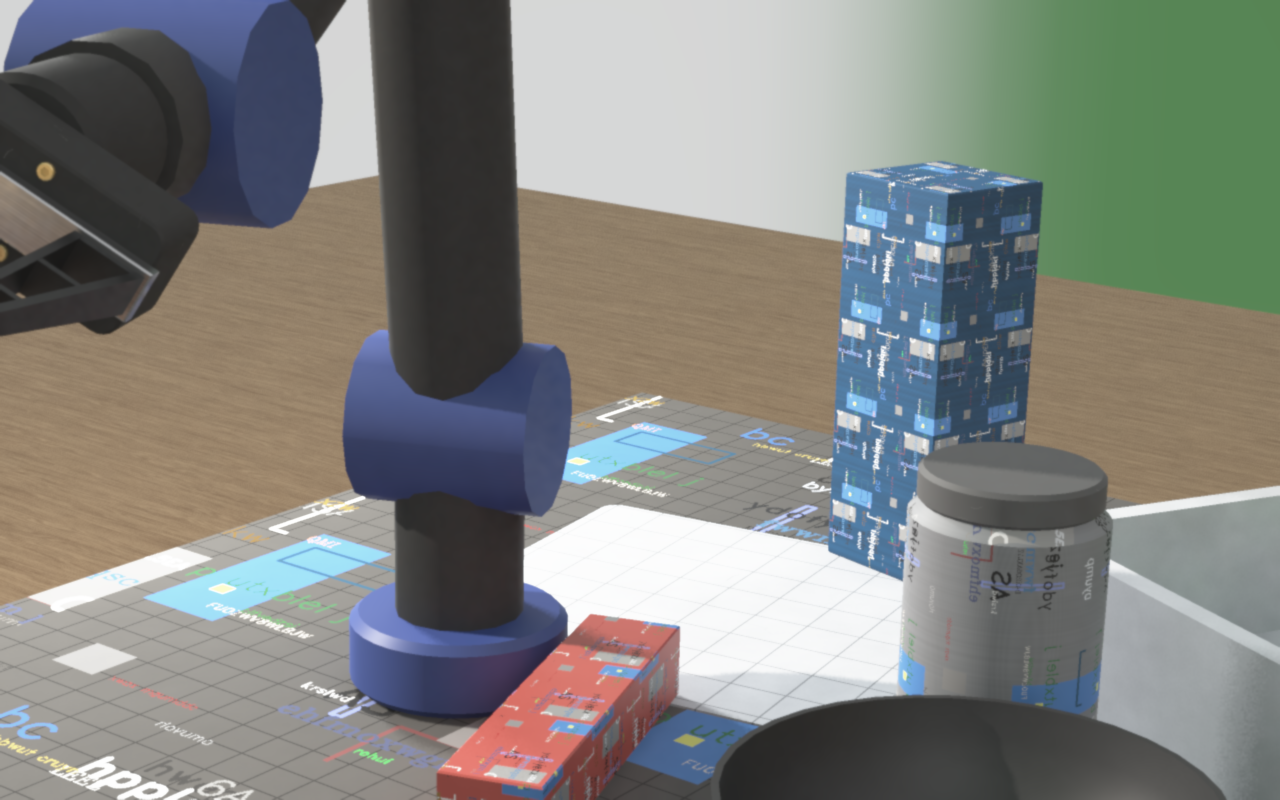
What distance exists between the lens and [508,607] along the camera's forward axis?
3.498 feet

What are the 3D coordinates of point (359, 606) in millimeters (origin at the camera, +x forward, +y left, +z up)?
(1084, 130, -96)

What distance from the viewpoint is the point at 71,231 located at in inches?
25.36

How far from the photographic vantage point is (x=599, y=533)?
1300mm

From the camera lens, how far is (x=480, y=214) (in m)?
0.993

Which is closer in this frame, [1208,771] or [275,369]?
[1208,771]

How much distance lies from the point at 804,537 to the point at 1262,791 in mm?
398

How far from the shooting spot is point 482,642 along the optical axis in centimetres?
104.4

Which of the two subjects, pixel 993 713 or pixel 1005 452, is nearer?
pixel 993 713

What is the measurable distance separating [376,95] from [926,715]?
34.4cm

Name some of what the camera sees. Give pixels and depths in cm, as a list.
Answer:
- jar [1006, 576]: 92.7 cm

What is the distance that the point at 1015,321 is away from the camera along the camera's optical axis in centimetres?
122.2

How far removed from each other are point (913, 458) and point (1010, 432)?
61mm

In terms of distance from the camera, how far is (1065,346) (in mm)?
5374

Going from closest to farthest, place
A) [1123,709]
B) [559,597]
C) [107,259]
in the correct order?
[107,259], [1123,709], [559,597]

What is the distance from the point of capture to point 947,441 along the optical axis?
1210 mm

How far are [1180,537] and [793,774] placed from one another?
1.042ft

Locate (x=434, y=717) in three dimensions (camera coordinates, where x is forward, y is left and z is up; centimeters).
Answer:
(105.0, 9.2, -14.2)
